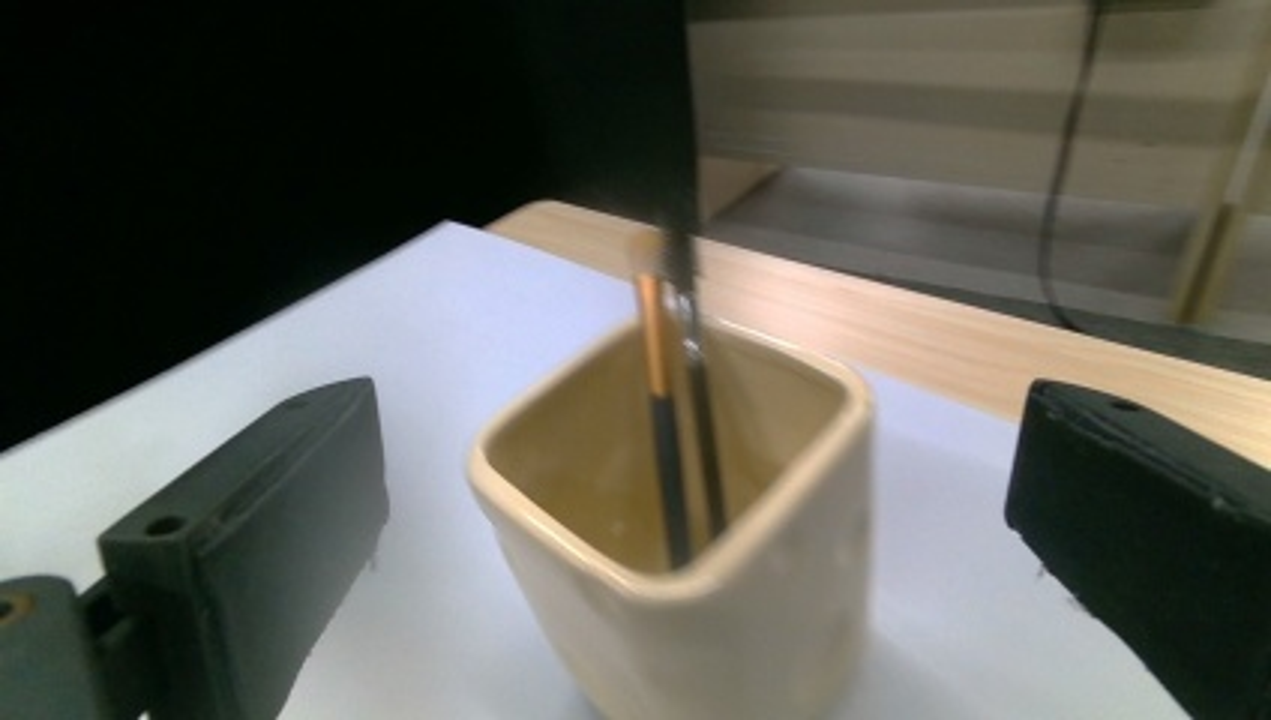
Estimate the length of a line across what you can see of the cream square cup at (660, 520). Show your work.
Real size ≈ 9.4 cm
Edges: (490, 520), (870, 520)
Apparent size = 870 - 490 = 380 px
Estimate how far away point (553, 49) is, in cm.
98.0
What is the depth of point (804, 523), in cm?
13.7
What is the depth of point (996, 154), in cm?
123.1
